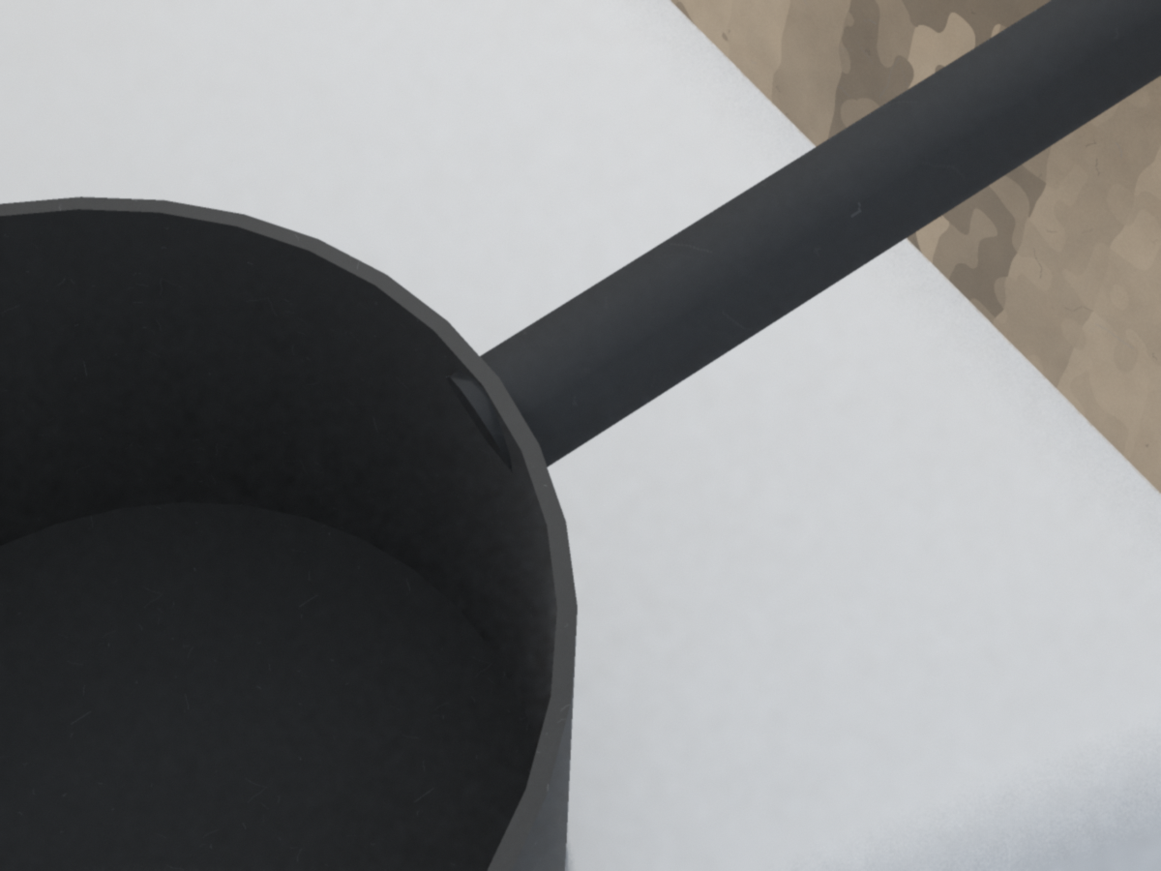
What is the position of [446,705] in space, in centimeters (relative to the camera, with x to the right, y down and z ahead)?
(-2.7, 5.5, 32.8)

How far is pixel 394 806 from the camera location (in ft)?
1.03

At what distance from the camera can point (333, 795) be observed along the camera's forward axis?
1.038ft

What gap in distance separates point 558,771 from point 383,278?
91 millimetres

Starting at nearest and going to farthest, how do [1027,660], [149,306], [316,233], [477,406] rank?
[477,406]
[149,306]
[1027,660]
[316,233]

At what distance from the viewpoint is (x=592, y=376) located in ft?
0.86

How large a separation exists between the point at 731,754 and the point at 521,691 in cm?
4.4

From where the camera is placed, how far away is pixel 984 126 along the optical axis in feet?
0.90

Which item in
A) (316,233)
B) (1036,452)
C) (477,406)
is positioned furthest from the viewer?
(316,233)

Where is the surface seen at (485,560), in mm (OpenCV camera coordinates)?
(-18, 24, 307)

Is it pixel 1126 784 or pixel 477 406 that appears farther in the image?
pixel 1126 784

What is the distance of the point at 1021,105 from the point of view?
27.5 centimetres

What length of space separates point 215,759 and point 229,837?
0.02 metres

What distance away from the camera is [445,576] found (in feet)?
1.10

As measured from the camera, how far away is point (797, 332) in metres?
0.39

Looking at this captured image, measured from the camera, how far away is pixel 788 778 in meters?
0.32

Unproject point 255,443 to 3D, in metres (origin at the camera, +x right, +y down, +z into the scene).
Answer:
(-0.067, 0.002, 0.334)

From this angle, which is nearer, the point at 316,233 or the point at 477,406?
the point at 477,406

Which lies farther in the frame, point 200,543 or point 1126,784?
point 200,543

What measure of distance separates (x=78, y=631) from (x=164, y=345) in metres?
0.07

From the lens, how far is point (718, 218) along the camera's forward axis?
27.1 cm

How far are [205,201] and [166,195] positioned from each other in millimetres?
11

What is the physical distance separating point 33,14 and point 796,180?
0.904 ft
